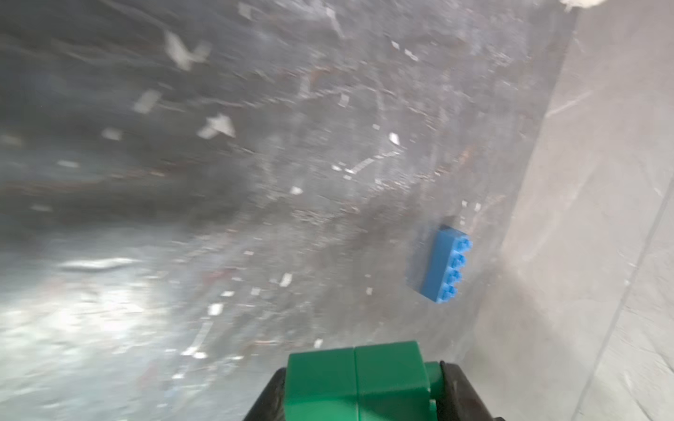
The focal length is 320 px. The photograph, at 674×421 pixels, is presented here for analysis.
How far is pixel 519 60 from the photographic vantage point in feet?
1.00

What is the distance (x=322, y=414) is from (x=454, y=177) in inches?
9.57

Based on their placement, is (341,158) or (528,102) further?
(528,102)

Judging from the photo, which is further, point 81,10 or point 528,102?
point 528,102

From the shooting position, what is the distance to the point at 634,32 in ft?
1.40

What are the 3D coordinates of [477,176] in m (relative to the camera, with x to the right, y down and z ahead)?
(0.150, -0.034, 0.321)

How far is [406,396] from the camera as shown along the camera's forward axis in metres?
0.08

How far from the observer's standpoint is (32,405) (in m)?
0.11

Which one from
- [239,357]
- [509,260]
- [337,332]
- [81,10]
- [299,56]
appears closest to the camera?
[81,10]

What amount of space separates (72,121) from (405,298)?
25.1cm

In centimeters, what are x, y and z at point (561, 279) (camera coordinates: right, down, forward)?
(37.3, 10.7, 48.8)

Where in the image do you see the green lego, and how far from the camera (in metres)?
(350, 408), 0.075 metres

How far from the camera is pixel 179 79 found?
0.10m

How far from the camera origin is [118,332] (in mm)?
116

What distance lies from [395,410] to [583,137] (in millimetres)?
570

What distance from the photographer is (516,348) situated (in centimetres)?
53.3

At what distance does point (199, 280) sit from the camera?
0.431ft

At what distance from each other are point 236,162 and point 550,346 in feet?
1.94
